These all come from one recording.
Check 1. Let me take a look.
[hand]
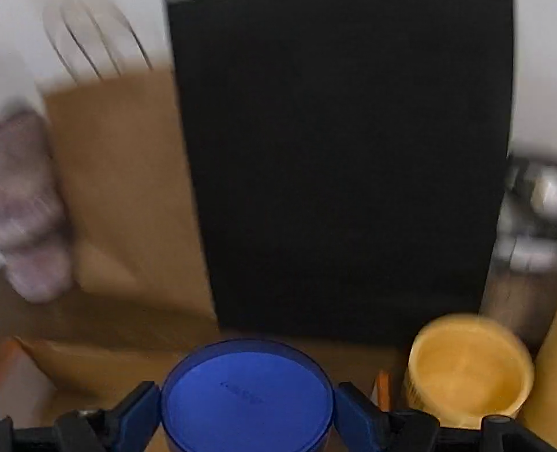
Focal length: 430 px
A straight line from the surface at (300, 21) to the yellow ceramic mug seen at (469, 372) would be 28 centimeters long.
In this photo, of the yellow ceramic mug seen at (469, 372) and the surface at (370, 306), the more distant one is the surface at (370, 306).
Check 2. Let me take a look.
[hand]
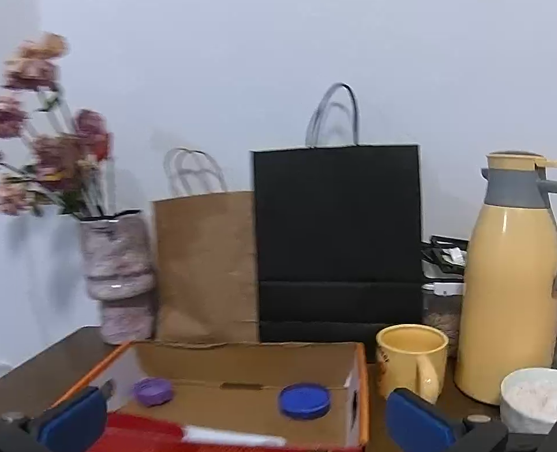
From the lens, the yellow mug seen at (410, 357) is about 48 centimeters away.
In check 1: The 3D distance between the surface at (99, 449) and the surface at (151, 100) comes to 35 centimeters.
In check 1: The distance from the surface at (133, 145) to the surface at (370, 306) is 27 centimeters.
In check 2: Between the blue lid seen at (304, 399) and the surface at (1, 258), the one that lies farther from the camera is the surface at (1, 258).
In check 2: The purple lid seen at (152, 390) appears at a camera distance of 52 centimeters.
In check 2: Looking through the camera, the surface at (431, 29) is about 64 centimeters away.
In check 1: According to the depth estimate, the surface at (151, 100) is 37 centimeters from the camera.
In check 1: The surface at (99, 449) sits 7 centimeters from the camera.
